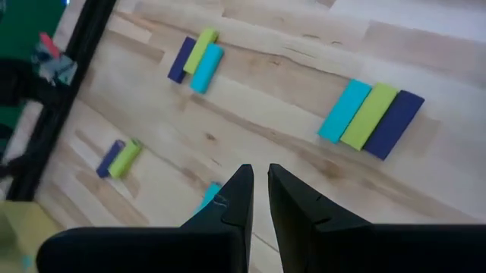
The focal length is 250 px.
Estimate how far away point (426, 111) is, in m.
0.260
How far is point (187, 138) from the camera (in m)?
0.394
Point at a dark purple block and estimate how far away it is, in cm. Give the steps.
Location: (176, 75)
Edge pixels: (173, 80), (193, 39)
Size in pixels = √((193 − 173)² + (80 − 39)²) = 46 px
Real size ≈ 7.4 cm
Distance = focal length × real size / size in pixels = 250 × 7.4 / 46 = 40.2 cm
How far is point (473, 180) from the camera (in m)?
0.237
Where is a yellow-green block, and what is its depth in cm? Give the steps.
Location: (380, 98)
Edge pixels: (349, 145), (387, 86)
Size in pixels = √((387 − 349)² + (145 − 86)²) = 70 px
Real size ≈ 7.6 cm
Distance = focal length × real size / size in pixels = 250 × 7.6 / 70 = 27.1 cm
